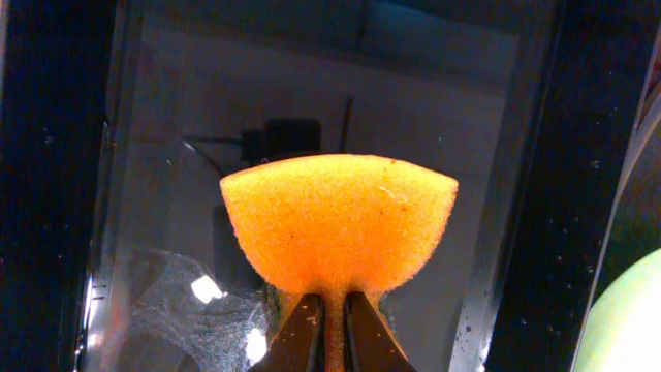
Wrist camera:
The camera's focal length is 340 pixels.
Of the pair the spot at pixel (117, 217) and the spot at pixel (350, 339), the one farther out is the spot at pixel (117, 217).
The camera depth at the spot at pixel (561, 178) is 13 centimeters.
Relative to the camera, the spot at pixel (301, 199) sits at a depth of 9 centimeters.
The estimated depth of the spot at pixel (127, 223) from the camera is 12 centimeters.
The spot at pixel (211, 272) and the spot at pixel (117, 217) are 4 centimeters apart.
The 3D distance between the spot at pixel (561, 248) and the spot at pixel (127, 223) comes to 17 centimeters.
Seen from the camera, the spot at pixel (561, 248) lies at a depth of 13 centimeters.
